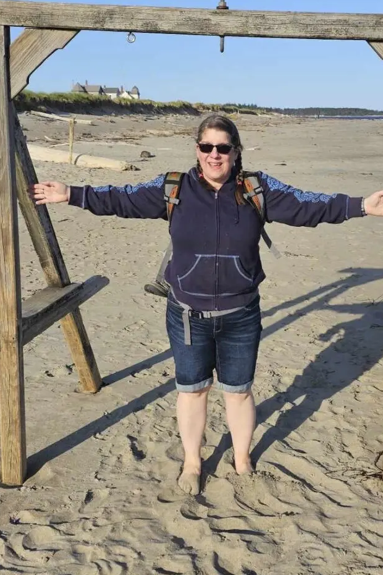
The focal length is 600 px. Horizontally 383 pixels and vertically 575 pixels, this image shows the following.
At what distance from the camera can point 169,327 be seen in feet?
10.6

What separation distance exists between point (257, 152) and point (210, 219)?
20854 mm

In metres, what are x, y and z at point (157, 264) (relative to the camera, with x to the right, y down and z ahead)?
(-0.46, -0.31, 8.20)

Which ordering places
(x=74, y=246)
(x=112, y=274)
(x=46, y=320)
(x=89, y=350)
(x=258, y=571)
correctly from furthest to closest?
(x=74, y=246)
(x=112, y=274)
(x=89, y=350)
(x=46, y=320)
(x=258, y=571)

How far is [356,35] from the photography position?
2911mm

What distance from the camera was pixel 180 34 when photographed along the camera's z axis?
2951mm

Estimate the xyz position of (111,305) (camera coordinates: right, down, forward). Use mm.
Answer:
(-880, 190, 6607)

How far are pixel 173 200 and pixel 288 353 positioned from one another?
9.24ft

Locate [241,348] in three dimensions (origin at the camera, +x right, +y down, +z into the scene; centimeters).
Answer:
(26, 32, 319)

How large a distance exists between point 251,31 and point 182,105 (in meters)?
69.4

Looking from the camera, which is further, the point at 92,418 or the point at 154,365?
the point at 154,365

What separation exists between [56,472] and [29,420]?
690 mm

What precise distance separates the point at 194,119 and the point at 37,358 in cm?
4968

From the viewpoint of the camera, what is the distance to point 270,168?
17.5m

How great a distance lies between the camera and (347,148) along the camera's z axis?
26044 mm

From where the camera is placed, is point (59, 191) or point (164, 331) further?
point (164, 331)

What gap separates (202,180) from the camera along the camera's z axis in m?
3.03

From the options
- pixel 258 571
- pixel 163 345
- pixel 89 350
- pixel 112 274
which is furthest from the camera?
pixel 112 274

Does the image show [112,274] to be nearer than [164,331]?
No

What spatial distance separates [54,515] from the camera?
3.25 m

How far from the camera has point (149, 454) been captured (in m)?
3.85

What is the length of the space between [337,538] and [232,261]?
1484mm

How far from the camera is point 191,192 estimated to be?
301 centimetres
